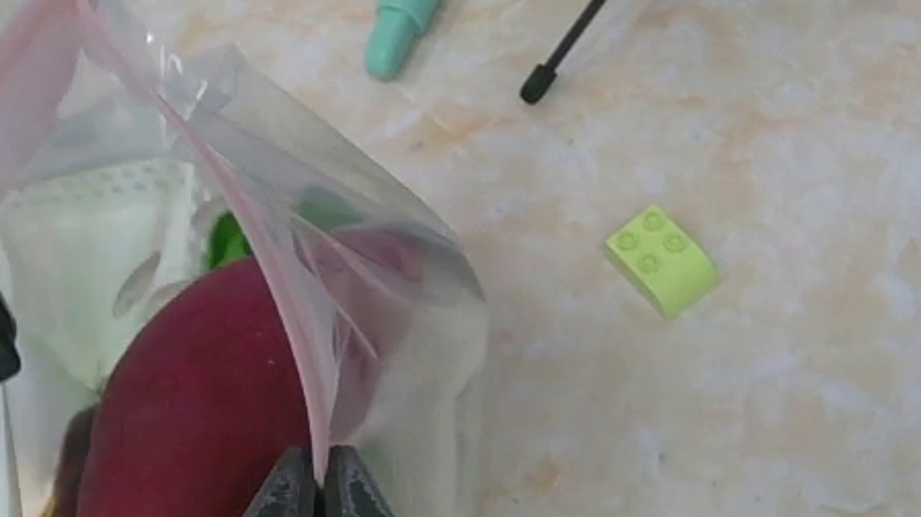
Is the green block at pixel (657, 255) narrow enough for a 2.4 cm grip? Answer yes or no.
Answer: No
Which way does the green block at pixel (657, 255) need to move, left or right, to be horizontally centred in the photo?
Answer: Left
